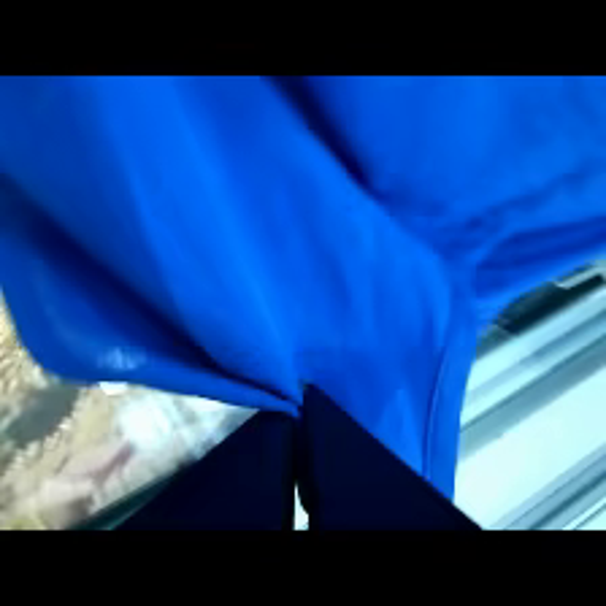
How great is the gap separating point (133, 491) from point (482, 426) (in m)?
0.172

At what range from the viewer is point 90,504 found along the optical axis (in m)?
0.253

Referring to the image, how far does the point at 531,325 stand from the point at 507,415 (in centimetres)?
4.7

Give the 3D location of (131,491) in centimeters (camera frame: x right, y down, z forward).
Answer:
(-6.1, 7.2, 26.0)

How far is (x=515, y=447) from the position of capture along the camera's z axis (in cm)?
33.6

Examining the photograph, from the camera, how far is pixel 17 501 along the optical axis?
23.6 centimetres

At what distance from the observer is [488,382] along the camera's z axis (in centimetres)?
32.3

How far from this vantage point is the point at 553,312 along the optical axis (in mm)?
332

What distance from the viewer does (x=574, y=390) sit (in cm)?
34.5

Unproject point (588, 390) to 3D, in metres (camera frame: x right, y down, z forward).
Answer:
(0.165, 0.042, 0.350)

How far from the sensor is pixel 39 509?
0.241 m

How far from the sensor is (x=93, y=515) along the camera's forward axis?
256mm

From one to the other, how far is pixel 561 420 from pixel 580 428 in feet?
0.063

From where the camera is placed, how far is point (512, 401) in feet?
1.082

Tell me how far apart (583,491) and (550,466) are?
4.0cm

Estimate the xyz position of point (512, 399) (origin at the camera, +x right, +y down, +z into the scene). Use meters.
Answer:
(0.116, 0.044, 0.330)

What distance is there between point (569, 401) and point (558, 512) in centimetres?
7.3
